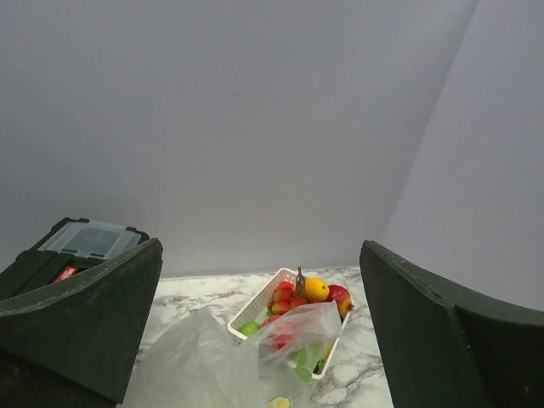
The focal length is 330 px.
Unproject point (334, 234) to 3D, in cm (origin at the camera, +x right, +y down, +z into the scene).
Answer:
(19.4, 8.4, 107.4)

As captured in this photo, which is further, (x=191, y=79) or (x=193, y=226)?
(x=193, y=226)

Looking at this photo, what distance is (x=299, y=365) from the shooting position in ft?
1.938

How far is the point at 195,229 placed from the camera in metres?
0.857

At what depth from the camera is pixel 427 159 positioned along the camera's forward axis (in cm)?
100.4

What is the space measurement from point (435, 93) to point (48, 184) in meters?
1.015

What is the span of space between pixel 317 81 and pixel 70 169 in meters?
0.581

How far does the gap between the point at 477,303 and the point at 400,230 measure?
3.621 feet

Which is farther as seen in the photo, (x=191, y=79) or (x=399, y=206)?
(x=399, y=206)

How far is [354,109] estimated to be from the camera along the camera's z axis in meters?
0.877

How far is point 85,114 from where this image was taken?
2.093 ft

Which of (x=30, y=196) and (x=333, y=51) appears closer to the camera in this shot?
(x=30, y=196)

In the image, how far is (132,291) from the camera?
119mm

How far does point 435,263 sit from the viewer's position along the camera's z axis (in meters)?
1.000

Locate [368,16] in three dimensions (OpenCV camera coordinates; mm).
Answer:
(219, -445, 766)

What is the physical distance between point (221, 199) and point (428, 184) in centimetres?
63.1

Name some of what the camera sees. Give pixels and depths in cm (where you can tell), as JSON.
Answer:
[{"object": "bag", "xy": [204, 366], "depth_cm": 41.2}, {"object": "basket", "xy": [255, 297]}]

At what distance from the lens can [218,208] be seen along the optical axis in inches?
33.63
